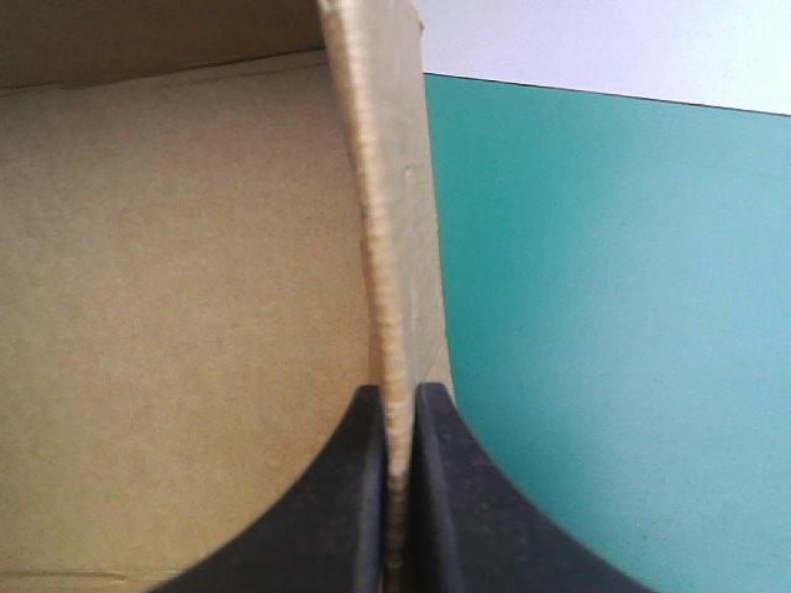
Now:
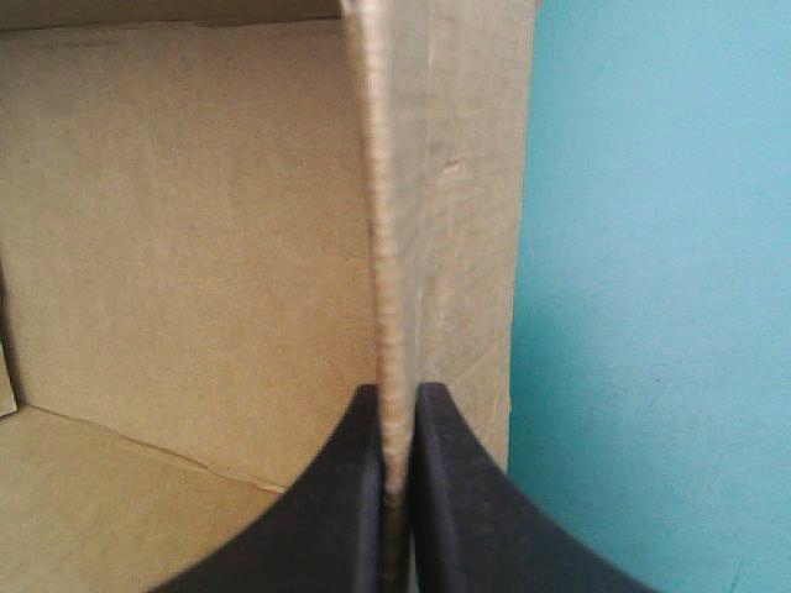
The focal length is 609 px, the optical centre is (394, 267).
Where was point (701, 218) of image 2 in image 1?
[696, 381]
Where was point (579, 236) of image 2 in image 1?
[579, 380]
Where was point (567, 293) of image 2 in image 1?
[563, 433]
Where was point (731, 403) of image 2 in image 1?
[708, 570]
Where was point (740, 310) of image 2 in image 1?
[726, 477]
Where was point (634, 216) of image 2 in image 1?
[633, 369]
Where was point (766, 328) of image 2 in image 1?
[750, 499]
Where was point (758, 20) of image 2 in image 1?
[765, 206]
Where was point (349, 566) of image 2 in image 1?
on the gripper
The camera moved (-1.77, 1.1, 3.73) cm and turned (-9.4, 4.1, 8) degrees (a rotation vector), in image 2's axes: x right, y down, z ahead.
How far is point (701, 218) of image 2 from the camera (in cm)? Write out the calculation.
Match in image 1: (696, 381)
Lens distortion: small
Without the rotation = (696, 381) rotated by (9.4, -4.1, -8) degrees = (646, 240)
Shift in x = 646 - 701 = -55 px
Pixels from centre = 646 - 394 = 252 px
Depth = (focal length * move right - pixels from centre * move ahead) / shift = (609 * (-1.77) - 252 * 3.73) / (-55) = (-1077.93 - 939.96) / (-55) = -2017.89 / (-55) = 36.7 cm
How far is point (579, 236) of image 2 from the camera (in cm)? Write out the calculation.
Match in image 1: (579, 380)
Lens distortion: small
Without the rotation = (579, 380) rotated by (9.4, -4.1, -8) degrees = (537, 255)
Shift in x = 537 - 579 = -42 px
Pixels from centre = 537 - 394 = 143 px
Depth = (focal length * move right - pixels from centre * move ahead) / shift = (609 * (-1.77) - 143 * 3.73) / (-42) = (-1077.93 - 533.39) / (-42) = -1611.32 / (-42) = 38.4 cm
